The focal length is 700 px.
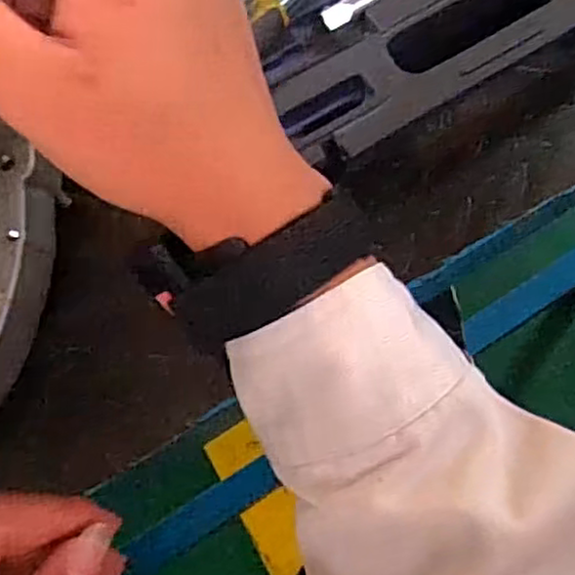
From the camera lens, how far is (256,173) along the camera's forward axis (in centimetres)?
21.6

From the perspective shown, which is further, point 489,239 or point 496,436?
point 489,239

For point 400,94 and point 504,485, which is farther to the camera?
point 400,94

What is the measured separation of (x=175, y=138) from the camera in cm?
20.3

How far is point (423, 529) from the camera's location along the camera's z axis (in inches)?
8.60

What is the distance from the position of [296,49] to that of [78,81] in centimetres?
21.1

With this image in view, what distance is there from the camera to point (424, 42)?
0.38 m

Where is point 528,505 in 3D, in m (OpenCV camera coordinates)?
(0.074, 0.067, 0.217)

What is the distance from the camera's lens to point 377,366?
0.22 m

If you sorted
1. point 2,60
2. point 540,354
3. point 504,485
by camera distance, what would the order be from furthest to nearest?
point 540,354
point 504,485
point 2,60

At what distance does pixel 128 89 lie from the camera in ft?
0.65

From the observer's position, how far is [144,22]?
19.3 cm

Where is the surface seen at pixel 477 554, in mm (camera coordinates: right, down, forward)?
(57, 80, 212)

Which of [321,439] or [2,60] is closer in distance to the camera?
[2,60]

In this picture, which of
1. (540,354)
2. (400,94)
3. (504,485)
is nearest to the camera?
(504,485)

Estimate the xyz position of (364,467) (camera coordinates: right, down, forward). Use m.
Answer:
(0.024, 0.056, 0.224)

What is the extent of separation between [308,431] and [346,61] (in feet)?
0.74

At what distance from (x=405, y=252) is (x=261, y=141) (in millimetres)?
169

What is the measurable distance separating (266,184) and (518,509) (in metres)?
0.13

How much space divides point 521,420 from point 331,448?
6.5 cm

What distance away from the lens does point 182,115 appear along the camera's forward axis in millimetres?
202

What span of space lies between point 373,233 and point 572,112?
0.450 ft

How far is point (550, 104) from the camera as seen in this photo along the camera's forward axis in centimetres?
38.4
